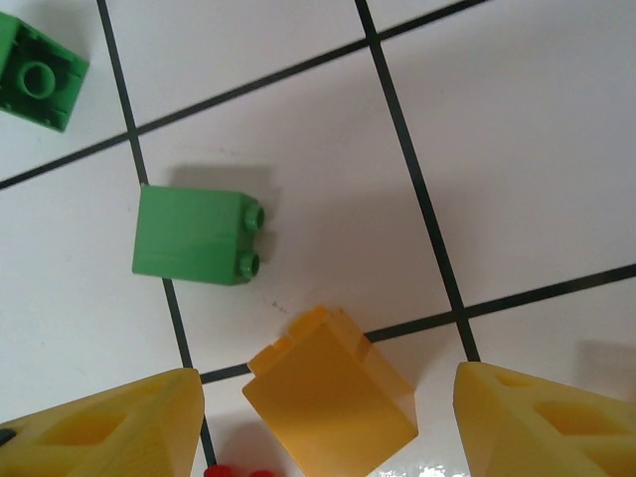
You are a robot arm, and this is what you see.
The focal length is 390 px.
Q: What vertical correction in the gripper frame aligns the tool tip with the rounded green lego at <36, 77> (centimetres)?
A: The TCP, moving up or down in the tool frame to center on the rounded green lego at <36, 77>, needs to go 6.3 cm up.
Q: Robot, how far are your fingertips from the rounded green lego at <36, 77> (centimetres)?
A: About 15.5 cm from the rounded green lego at <36, 77>.
